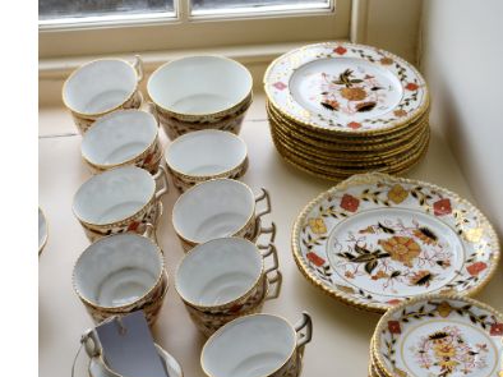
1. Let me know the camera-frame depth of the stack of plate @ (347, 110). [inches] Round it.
The camera is 64 inches from the stack of plate @ (347, 110).
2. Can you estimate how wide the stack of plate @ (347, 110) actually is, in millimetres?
Around 179 millimetres across.
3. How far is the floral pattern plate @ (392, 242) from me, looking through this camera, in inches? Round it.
About 60 inches.
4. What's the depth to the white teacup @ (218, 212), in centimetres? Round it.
The white teacup @ (218, 212) sits about 154 centimetres away.
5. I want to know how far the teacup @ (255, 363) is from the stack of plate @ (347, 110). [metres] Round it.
Close to 0.35 metres.
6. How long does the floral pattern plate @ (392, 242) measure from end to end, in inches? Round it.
Somewhere around 8 inches.
